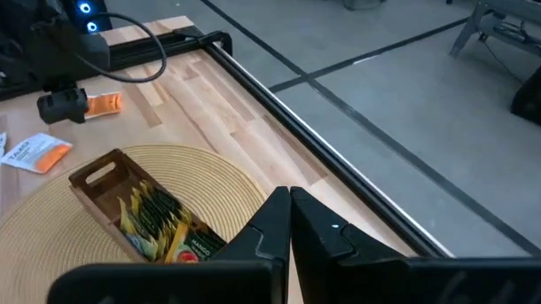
What is the depth value of point (451,229)? Tell me briefly.
Close to 1.41 m.
Point (482,201) is how far from the camera? Tell me briefly.
1.55 m or so.
How much farther than point (290,184) is point (497,87) from the camera? Tell me briefly.
1.85 m.
Depth-wise, point (332,77) or point (404,35): which comes first? Tell me briefly.
Should be point (332,77).
Camera distance of point (411,118)? Tell me briefly.
The camera is 1.96 m from point (411,118).
